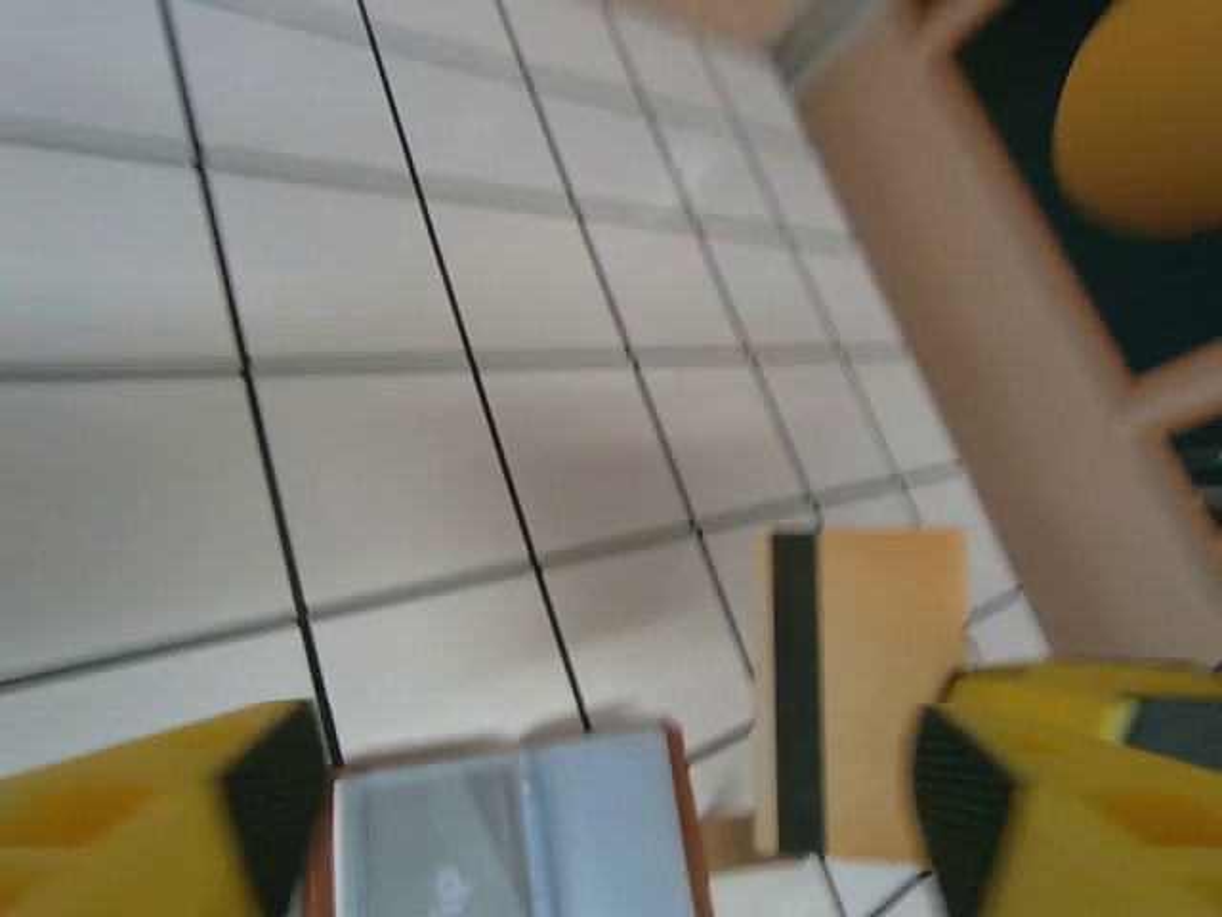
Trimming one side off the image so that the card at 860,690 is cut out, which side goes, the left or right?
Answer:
right
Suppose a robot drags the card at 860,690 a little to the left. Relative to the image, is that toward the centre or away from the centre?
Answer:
toward the centre
